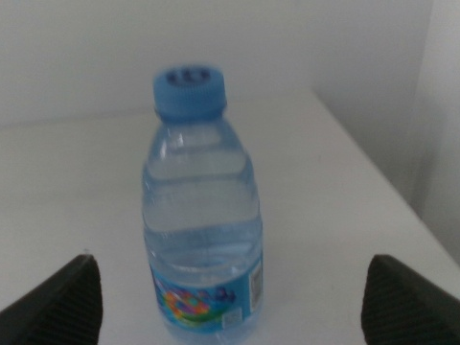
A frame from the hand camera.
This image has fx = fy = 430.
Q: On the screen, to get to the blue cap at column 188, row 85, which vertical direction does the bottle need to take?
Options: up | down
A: up
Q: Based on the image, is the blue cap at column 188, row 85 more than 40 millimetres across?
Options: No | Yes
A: No
